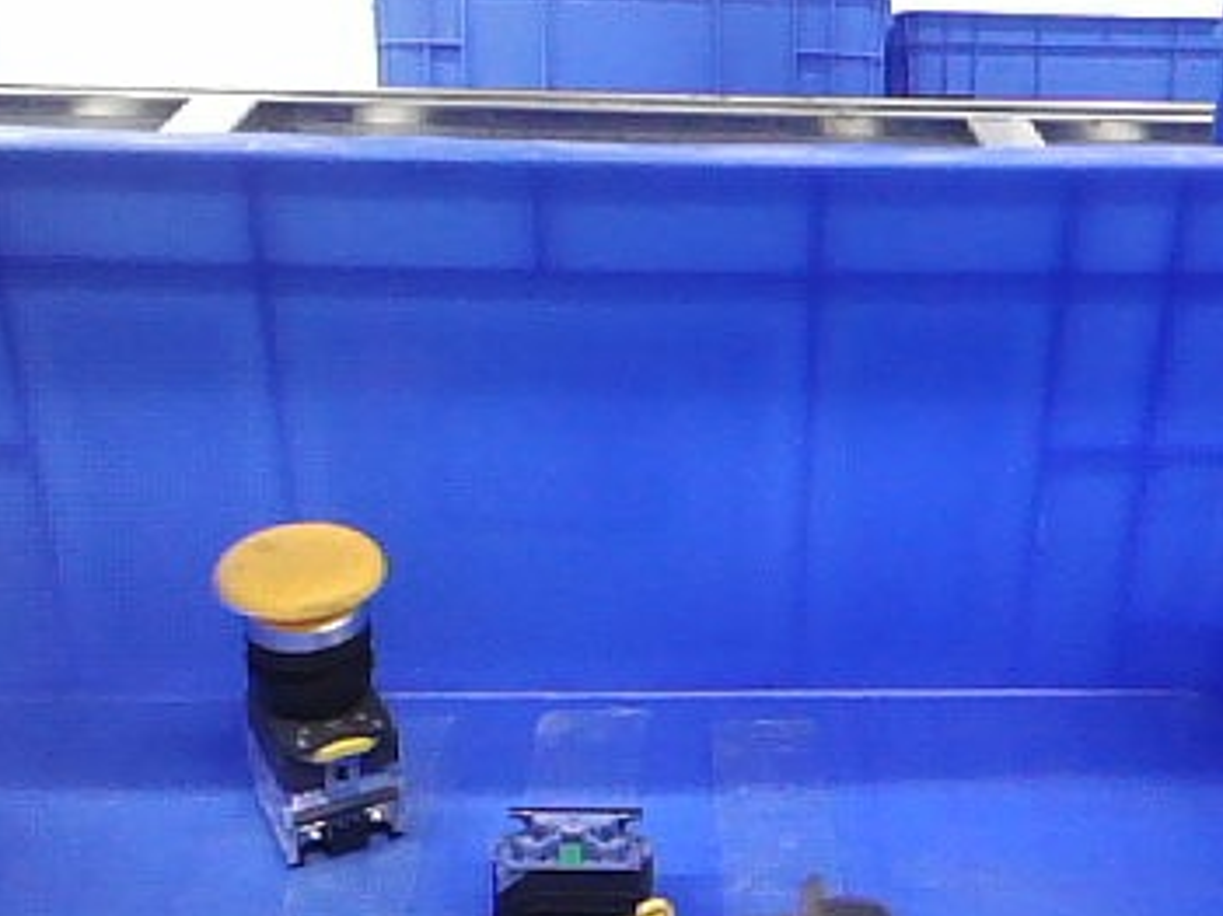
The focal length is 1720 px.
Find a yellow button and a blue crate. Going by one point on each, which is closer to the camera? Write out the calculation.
Yellow button: pixel (295, 575), depth ≈ 40.7 cm
Blue crate: pixel (473, 15), depth ≈ 148.1 cm
Comparison: 40.7 < 148.1
Closer to the camera: yellow button
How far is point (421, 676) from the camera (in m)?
0.493
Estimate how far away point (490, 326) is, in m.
0.441
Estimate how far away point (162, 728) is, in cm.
48.0
